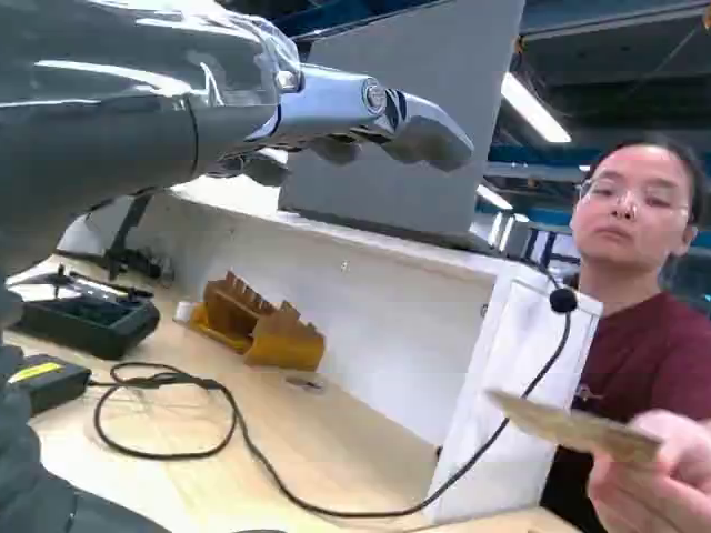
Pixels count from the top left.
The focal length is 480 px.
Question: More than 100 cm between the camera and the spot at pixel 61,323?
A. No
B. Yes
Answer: A.

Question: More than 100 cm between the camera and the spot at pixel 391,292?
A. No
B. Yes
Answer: A.

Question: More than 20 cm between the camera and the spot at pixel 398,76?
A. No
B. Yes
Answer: B.

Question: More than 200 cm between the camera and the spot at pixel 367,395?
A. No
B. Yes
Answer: A.

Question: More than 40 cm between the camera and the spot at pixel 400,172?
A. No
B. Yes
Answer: B.

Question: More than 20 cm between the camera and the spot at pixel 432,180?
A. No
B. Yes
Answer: B.

